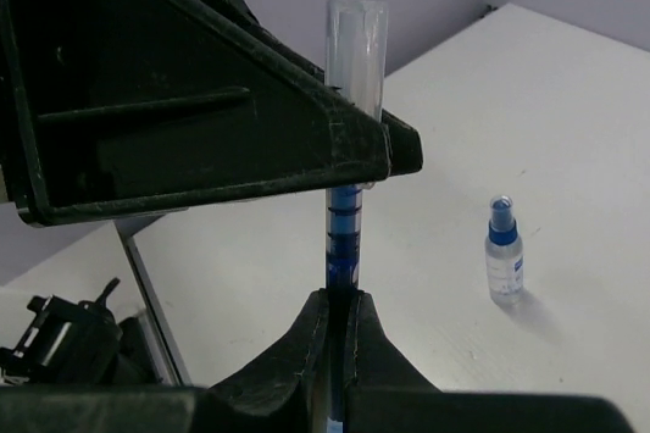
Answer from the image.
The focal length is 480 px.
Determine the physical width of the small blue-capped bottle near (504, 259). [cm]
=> 3.0
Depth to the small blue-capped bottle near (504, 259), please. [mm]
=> 401
